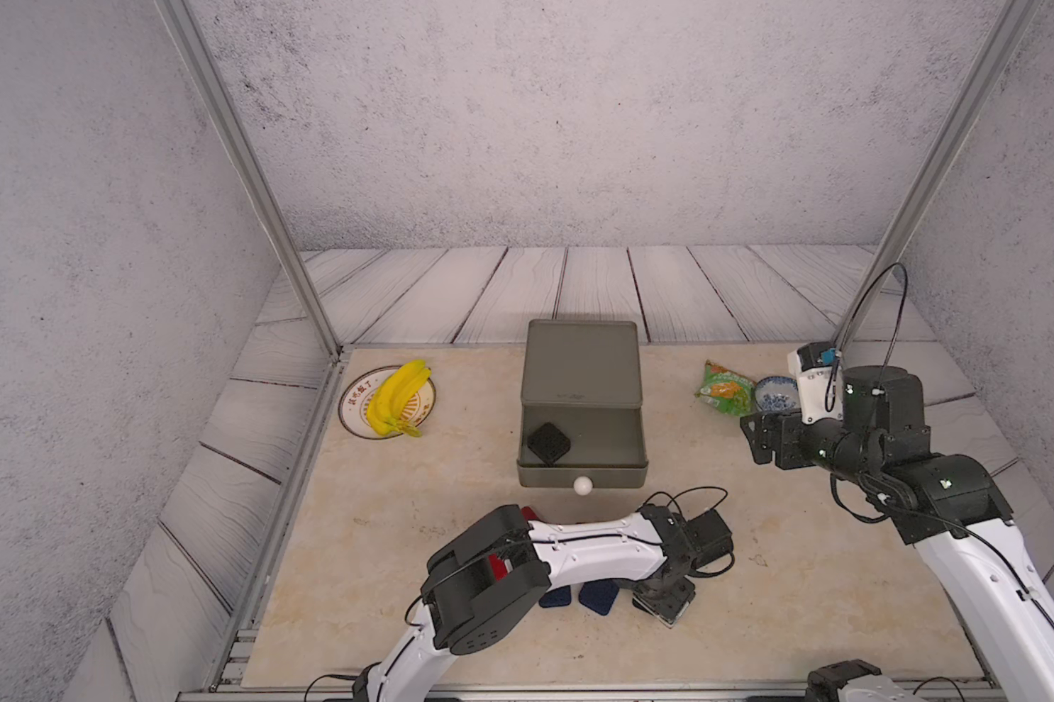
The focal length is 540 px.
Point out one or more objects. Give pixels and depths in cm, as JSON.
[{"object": "green snack packet", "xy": [732, 392], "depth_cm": 108.9}, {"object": "yellow toy banana bunch", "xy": [386, 411], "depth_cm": 105.1}]
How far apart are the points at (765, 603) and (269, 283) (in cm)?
105.4
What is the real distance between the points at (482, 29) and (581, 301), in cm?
54.1
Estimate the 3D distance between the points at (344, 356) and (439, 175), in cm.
51.3
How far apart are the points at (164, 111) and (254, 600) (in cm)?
75.6
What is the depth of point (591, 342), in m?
0.94
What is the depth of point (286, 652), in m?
0.82
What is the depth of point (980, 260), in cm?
86.0
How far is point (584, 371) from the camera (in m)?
0.90
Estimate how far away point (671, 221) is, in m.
1.05
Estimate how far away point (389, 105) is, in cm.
87.7
